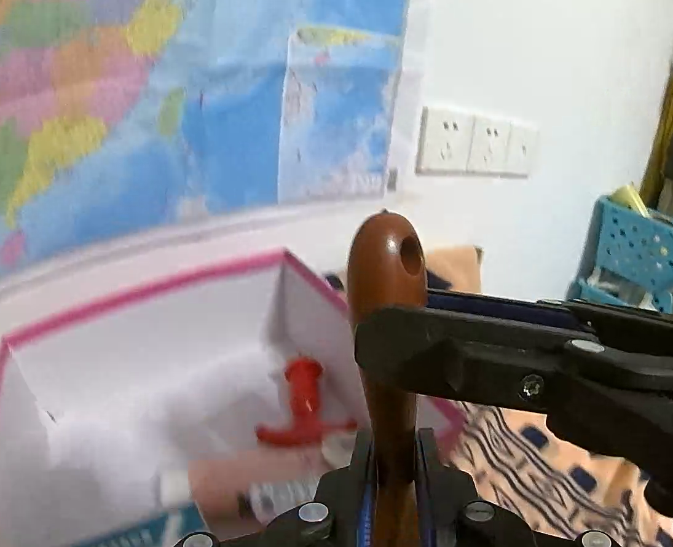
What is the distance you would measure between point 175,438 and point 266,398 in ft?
0.313

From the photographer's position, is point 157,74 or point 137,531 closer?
point 137,531

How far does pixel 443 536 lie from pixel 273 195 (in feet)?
1.177

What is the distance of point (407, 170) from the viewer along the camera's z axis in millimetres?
451

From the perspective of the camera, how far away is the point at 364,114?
391 millimetres

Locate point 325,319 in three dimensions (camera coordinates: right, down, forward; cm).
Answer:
(-1.0, 4.0, 32.5)

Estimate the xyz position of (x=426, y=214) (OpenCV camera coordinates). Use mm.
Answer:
(119, -81, 496)

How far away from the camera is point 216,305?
0.352 m

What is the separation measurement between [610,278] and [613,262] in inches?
1.87

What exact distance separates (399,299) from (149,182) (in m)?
0.308

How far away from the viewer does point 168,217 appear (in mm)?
334

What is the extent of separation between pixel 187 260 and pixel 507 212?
0.489 metres

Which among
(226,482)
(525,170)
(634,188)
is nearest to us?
(226,482)

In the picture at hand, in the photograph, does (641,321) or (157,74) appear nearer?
(641,321)

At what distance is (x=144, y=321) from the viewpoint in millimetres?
315

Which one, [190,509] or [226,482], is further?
[226,482]

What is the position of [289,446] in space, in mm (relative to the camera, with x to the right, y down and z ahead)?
(-41, 136, 279)

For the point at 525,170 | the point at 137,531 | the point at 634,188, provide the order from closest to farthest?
the point at 137,531 → the point at 525,170 → the point at 634,188

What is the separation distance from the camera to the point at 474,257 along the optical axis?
0.542 meters

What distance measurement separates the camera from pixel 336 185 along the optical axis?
41.4 cm

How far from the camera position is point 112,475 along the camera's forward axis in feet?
0.806

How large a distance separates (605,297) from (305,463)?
0.832m

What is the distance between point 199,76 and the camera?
293 mm
